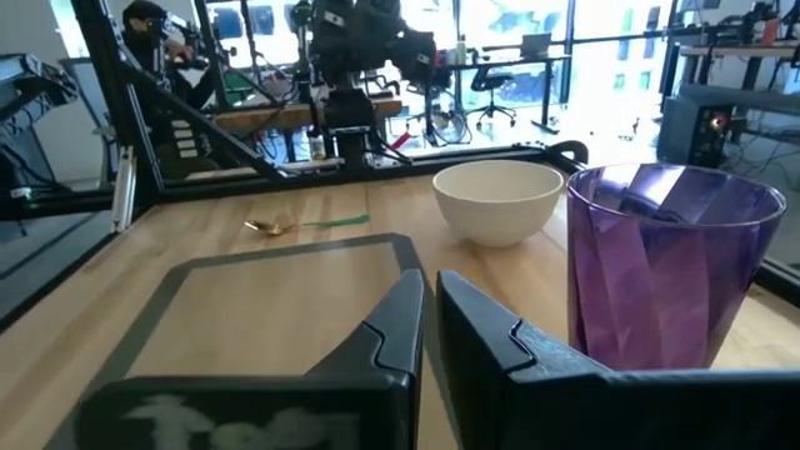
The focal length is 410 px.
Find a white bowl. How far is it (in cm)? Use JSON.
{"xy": [498, 188], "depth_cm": 57.0}
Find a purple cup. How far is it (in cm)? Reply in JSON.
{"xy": [673, 224], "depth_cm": 16.3}
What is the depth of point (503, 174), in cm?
57.2
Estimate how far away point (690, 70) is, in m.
3.367
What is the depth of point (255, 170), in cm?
71.0
